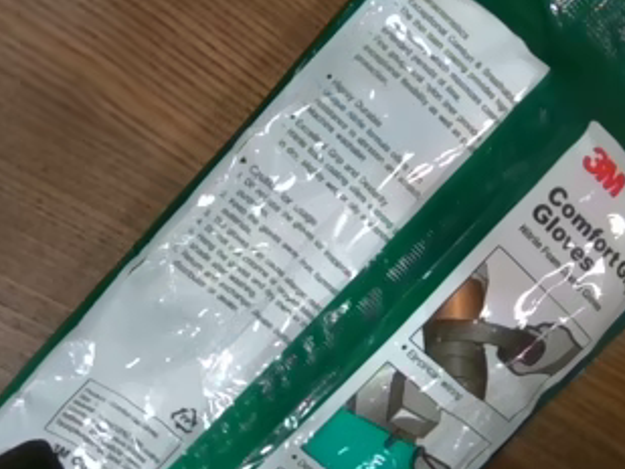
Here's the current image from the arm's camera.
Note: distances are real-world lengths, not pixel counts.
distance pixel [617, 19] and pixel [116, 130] The distance of pixel [617, 19] from pixel [116, 130] is about 15.4 centimetres.
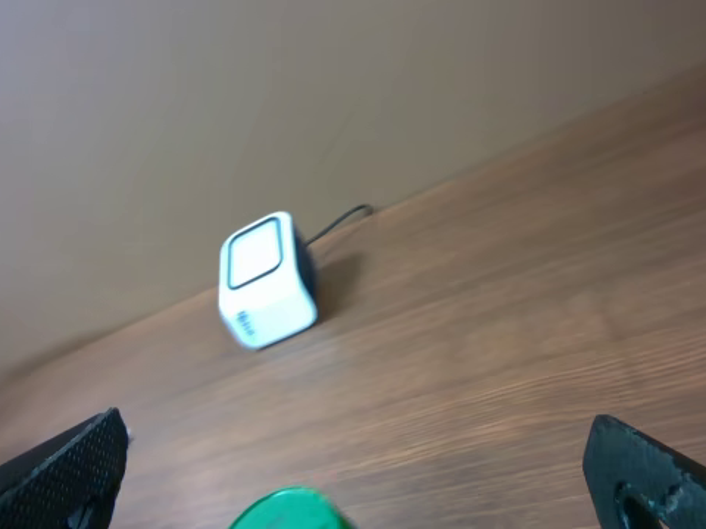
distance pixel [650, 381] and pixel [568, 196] The distance of pixel [650, 381] from pixel [568, 196] is about 22.4 centimetres.
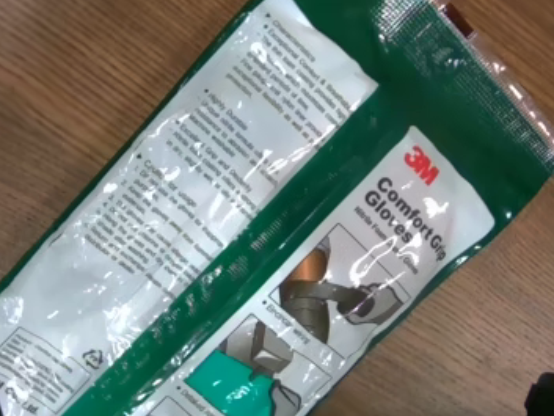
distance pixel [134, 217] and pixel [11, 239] The distance of pixel [134, 217] from pixel [11, 239] is about 5.1 centimetres.
